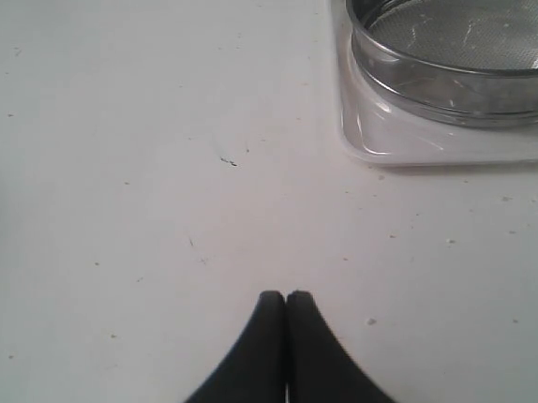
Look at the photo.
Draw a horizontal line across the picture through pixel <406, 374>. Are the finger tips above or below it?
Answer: above
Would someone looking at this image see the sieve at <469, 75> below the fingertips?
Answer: no
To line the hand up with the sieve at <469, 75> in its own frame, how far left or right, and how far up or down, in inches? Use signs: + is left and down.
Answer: [-4.4, -1.8]
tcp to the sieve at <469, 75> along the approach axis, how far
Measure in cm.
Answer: 18.7
